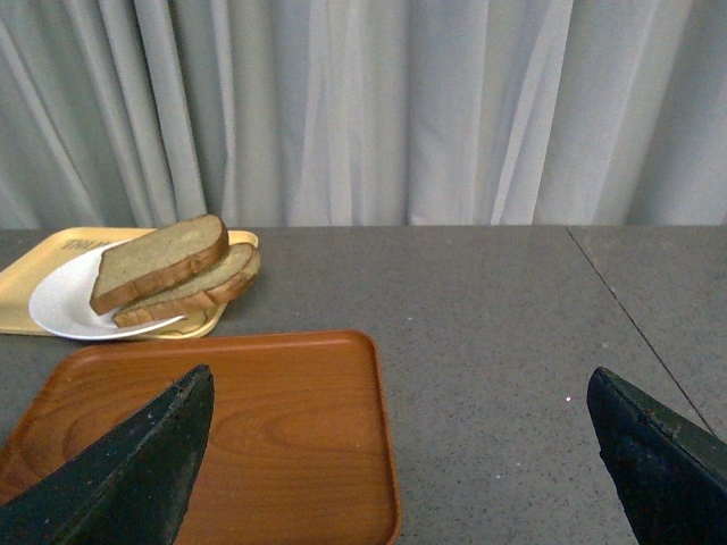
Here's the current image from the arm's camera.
<question>Measure how far the brown wooden tray @ (x=299, y=470) sits above or below the gripper's centerline in the wrist view. No need to be exact. Spell it out.</question>
<answer>down: two hundred thirty millimetres</answer>
<question>Would the gripper still be short of the brown wooden tray @ (x=299, y=470) after advancing 100 millimetres in the direction it points? (yes/no)</question>
<answer>yes</answer>
<question>Measure the sideways offset of the brown wooden tray @ (x=299, y=470) from the jaws. No need to be exact. Spell it out.</question>
<answer>left: fifty-eight millimetres</answer>
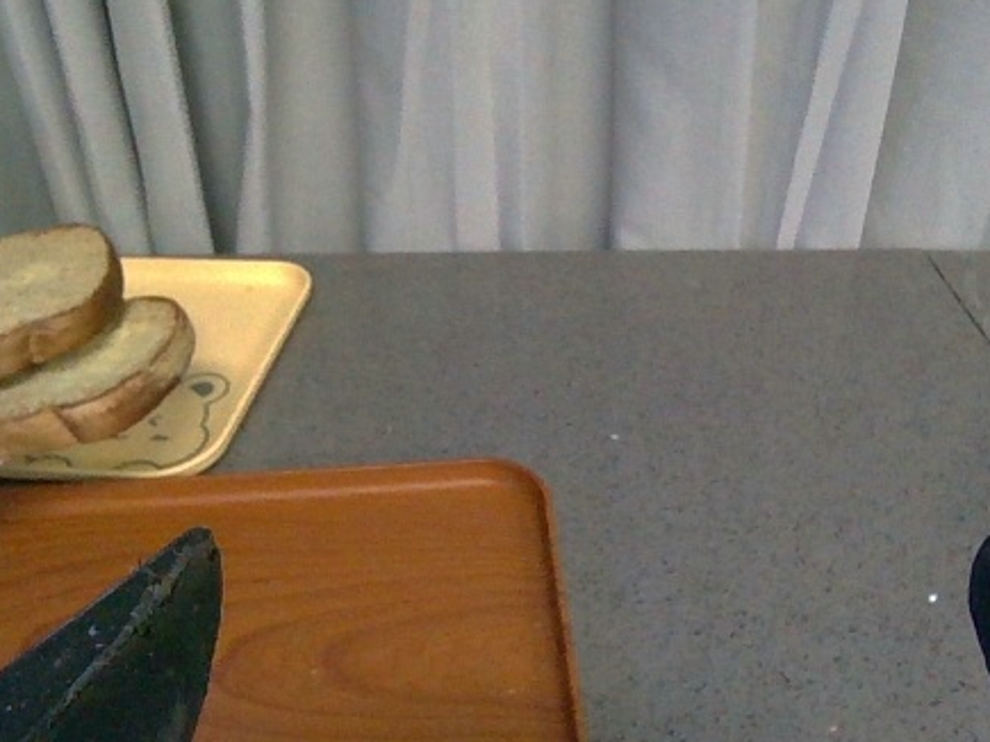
<question>Measure how far the brown wooden tray @ (x=392, y=740) sits above or below the gripper's centerline in the wrist view. No need to be exact. Spell it out.</question>
<answer>down: two hundred twenty-nine millimetres</answer>
<question>Would the gripper still be short of the brown wooden tray @ (x=392, y=740) after advancing 400 millimetres in the direction it points? (yes/no)</question>
<answer>no</answer>
<question>Measure the sideways offset of the brown wooden tray @ (x=392, y=740) from the jaws. No need to be exact. Spell it out.</question>
<answer>left: fifty-seven millimetres</answer>
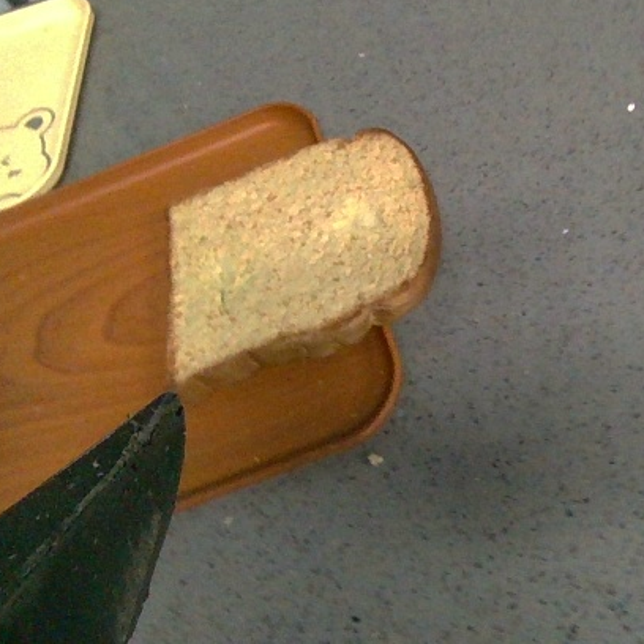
<question>Would the gripper still be short of the brown wooden tray @ (x=30, y=316) after advancing 140 millimetres in the direction it points? (yes/no)</question>
<answer>yes</answer>
<question>Measure the sideways offset of the brown wooden tray @ (x=30, y=316) from the jaws. No need to be exact. Spell it out.</question>
<answer>left: two hundred fifteen millimetres</answer>
